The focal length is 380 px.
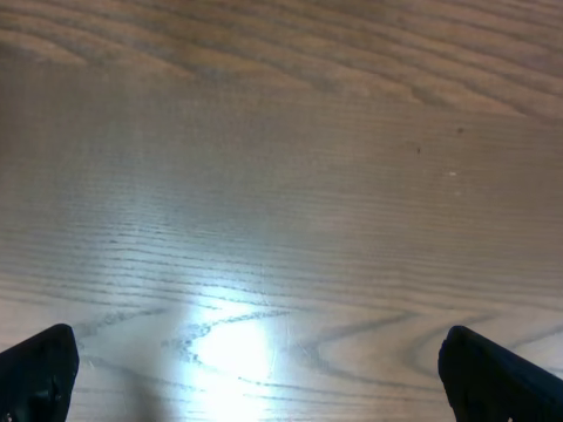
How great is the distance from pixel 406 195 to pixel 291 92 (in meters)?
0.128

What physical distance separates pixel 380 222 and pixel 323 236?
0.165ft

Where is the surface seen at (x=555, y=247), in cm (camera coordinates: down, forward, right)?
(3.4, 36.4, 25.2)

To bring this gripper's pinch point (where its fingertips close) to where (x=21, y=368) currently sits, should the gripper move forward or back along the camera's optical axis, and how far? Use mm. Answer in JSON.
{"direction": "back", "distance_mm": 24}

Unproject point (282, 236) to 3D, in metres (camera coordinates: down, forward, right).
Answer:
(0.020, 0.309, 0.000)

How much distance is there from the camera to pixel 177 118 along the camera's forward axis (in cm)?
27.3

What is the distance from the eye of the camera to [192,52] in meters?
0.265

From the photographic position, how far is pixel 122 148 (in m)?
0.270

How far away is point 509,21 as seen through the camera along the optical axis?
0.306 metres

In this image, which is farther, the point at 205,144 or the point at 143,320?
the point at 143,320

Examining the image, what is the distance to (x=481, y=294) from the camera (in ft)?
1.182

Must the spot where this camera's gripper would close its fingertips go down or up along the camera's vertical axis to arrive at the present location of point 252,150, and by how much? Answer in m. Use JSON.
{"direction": "up", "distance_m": 0.080}

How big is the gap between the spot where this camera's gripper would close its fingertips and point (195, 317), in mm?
232

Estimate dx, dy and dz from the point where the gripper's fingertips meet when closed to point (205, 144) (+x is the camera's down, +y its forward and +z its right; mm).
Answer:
(-83, 186, -50)

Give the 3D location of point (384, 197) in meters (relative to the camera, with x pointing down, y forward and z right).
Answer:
(-0.011, 0.319, 0.084)

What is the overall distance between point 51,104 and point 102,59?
0.048 m

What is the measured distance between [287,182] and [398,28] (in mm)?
141

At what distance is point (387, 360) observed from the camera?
1.172ft

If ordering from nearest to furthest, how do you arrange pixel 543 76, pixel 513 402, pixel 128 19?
pixel 513 402
pixel 128 19
pixel 543 76

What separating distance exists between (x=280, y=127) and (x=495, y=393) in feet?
0.781

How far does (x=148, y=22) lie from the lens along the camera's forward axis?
0.255m

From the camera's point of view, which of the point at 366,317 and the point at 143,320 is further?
the point at 366,317

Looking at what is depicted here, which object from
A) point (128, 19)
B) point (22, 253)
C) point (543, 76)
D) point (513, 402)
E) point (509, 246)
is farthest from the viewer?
point (509, 246)

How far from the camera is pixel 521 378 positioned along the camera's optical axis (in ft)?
0.231

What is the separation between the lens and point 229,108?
27.8cm

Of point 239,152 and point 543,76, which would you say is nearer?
point 239,152

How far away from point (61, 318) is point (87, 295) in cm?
2.8
